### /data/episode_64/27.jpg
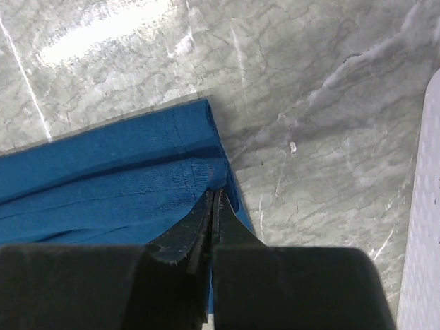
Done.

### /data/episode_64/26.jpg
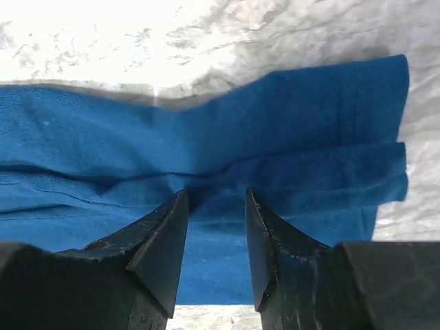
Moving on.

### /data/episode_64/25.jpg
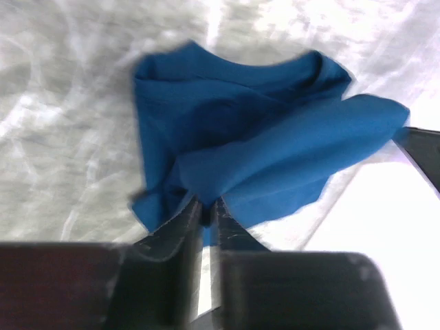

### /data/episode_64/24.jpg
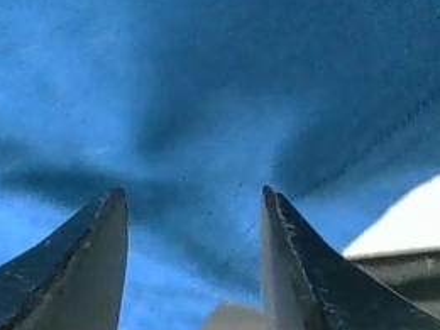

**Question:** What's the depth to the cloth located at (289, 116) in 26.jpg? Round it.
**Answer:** 0.13 m.

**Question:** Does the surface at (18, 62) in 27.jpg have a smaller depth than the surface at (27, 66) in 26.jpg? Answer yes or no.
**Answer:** No.

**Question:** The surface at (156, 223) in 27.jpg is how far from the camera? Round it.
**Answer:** 0.20 m.

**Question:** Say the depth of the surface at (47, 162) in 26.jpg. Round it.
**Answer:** 0.15 m.

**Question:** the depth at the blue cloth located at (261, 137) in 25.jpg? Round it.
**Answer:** 0.20 m.

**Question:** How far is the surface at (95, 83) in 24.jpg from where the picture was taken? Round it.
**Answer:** 0.13 m.

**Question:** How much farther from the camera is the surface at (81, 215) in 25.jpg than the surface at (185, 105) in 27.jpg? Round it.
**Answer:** 0.06 m.

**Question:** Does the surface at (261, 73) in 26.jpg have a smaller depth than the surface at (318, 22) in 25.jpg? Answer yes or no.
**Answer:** Yes.

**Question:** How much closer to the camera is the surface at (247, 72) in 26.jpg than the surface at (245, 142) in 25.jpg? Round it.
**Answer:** 0.08 m.

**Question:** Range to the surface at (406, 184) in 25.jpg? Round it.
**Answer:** 0.61 m.

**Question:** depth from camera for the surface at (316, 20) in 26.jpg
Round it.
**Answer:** 0.11 m.

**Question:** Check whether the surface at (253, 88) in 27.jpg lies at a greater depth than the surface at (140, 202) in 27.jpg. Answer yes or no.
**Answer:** No.

